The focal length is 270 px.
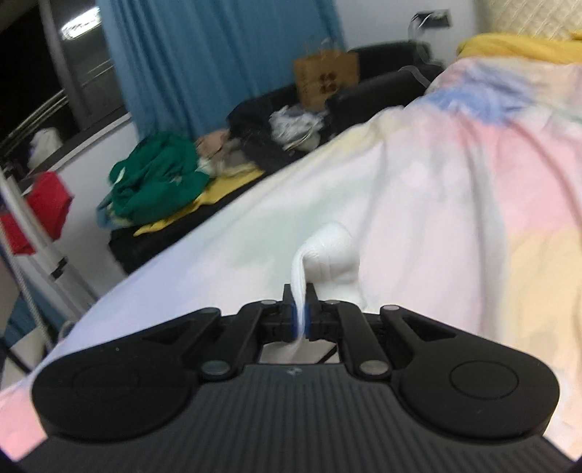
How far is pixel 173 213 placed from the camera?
0.91 meters

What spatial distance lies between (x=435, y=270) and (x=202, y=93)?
1.41 meters

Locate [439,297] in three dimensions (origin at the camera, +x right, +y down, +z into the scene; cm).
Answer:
(11.2, 5.3, 18.5)

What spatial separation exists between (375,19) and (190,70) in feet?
3.58

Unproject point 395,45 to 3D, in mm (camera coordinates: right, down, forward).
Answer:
(518, -956, 1110)

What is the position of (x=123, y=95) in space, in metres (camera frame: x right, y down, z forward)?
(-0.835, -0.649, 1.004)

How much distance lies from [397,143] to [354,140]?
6.8 centimetres

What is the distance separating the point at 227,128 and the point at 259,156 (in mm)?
552

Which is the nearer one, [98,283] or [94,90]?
[94,90]

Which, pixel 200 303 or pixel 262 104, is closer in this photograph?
pixel 200 303

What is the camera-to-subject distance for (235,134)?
110.6 cm

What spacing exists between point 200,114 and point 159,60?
379mm

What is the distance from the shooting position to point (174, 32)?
100.2 cm

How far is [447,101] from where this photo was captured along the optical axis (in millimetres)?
470

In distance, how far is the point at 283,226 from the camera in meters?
0.29

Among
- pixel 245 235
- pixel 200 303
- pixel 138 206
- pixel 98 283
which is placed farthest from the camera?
pixel 98 283

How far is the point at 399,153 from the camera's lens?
0.34 m

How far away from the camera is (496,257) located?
0.625ft

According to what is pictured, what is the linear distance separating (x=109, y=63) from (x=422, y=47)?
1668mm

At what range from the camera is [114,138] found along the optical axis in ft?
3.68

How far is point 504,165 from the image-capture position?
275 mm

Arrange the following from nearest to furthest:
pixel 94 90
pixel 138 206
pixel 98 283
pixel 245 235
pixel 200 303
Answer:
pixel 200 303, pixel 245 235, pixel 138 206, pixel 94 90, pixel 98 283
